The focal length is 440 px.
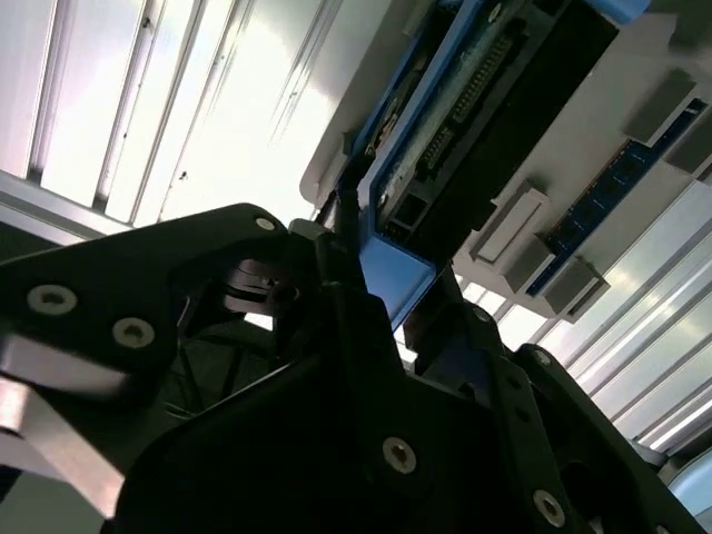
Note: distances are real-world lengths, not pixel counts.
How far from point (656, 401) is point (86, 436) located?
44.1 centimetres

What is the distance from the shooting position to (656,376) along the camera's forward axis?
0.36 m

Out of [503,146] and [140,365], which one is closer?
[140,365]

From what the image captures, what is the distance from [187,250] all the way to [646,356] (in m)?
0.38

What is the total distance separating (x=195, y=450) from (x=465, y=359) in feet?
0.22

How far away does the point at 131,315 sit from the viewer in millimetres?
67

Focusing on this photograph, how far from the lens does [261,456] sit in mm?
63

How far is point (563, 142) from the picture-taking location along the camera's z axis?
25.5 cm

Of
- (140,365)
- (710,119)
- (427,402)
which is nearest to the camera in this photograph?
(140,365)

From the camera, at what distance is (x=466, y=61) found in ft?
0.37

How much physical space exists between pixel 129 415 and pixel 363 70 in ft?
0.74

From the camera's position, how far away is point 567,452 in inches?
3.83

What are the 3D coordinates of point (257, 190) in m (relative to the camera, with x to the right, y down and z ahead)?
(-0.061, -0.047, 0.280)

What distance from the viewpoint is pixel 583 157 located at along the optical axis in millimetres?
260

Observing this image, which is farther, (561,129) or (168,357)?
(561,129)

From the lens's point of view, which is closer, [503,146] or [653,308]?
[503,146]

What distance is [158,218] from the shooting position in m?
0.29

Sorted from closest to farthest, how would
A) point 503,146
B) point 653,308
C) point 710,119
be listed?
point 503,146 → point 710,119 → point 653,308

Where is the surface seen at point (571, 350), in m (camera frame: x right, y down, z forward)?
(0.171, 0.068, 0.345)

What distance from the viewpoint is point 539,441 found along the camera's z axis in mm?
80

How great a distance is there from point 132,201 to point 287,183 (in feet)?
0.33

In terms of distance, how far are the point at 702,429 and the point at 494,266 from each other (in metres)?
0.28

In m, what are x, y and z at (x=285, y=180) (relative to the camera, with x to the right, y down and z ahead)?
(-0.043, -0.053, 0.276)
